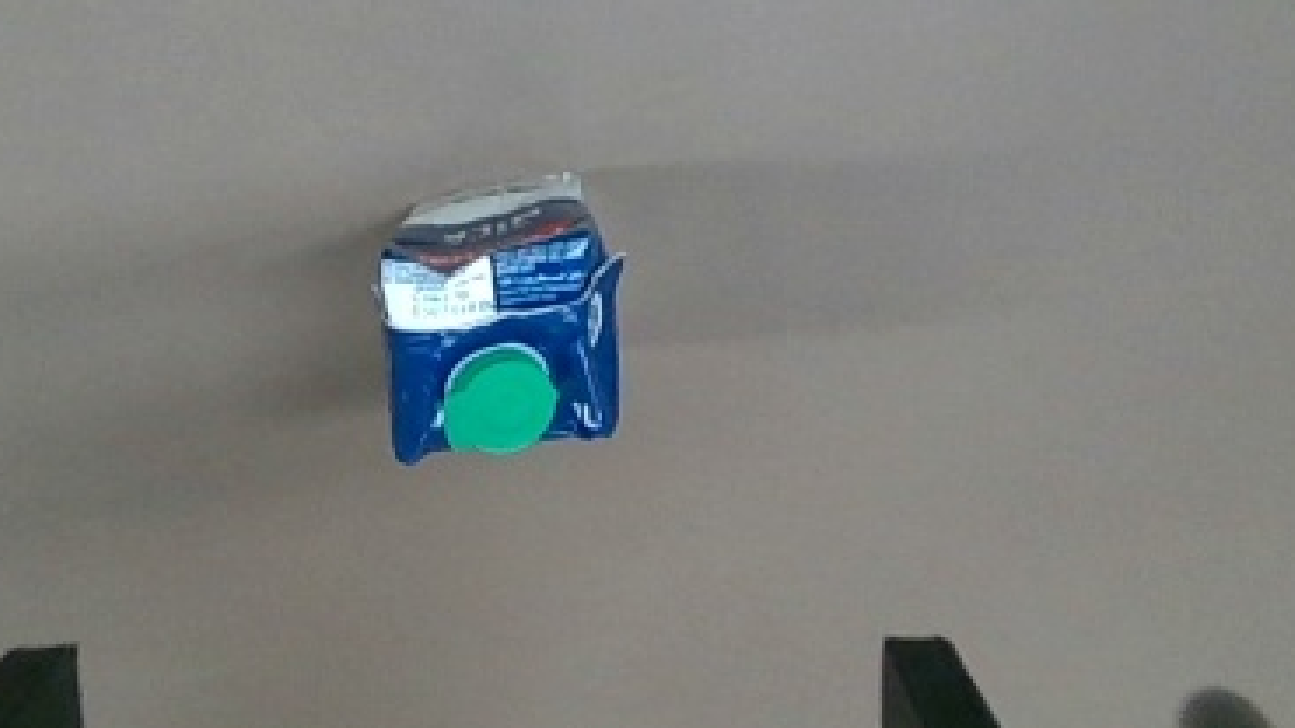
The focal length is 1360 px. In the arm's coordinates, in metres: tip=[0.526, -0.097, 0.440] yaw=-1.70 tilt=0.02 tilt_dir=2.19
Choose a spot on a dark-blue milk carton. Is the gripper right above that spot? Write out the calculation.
Dark-blue milk carton: at (498, 278)
Where the gripper would land: (539, 265)
Offset right in the picture ≈ -0.013 m
Offset up in the picture ≈ -0.004 m
Picture right, in the arm's axes = (cos(yaw), sin(yaw)) = (cos(-1.70), sin(-1.70)) = (-0.129, -0.992)
Picture up, in the arm's axes = (-sin(yaw), cos(yaw)) = (0.992, -0.129)
Move = offset right * picture right + offset up * picture up = -0.013 * (-0.129, -0.992) + (-0.004) * (0.992, -0.129) = (-0.002, 0.013) m
New position = tip + move = (0.526, -0.097) + (-0.002, 0.013) = (0.524, -0.084) m
Length of the move = sqrt((-0.002)^2 + 0.013^2) = 0.013 m
Lined up (within 0.02 m)? 0.013 < 0.02, so yes
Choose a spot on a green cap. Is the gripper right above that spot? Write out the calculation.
Green cap: at (498, 411)
Where the gripper would land: (539, 265)
Offset right in the picture ≈ -0.014 m
Offset up in the picture ≈ -0.043 m
Picture right, in the arm's axes = (cos(yaw), sin(yaw)) = (cos(-1.70), sin(-1.70)) = (-0.129, -0.992)
Picture up, in the arm's axes = (-sin(yaw), cos(yaw)) = (0.992, -0.129)
Move = offset right * picture right + offset up * picture up = -0.014 * (-0.129, -0.992) + (-0.043) * (0.992, -0.129) = (-0.041, 0.019) m
New position = tip + move = (0.526, -0.097) + (-0.041, 0.019) = (0.485, -0.078) m
Length of the move = sqrt((-0.041)^2 + 0.019^2) = 0.045 m
Lined up (within 0.02 m)? 0.045 >= 0.02, so no
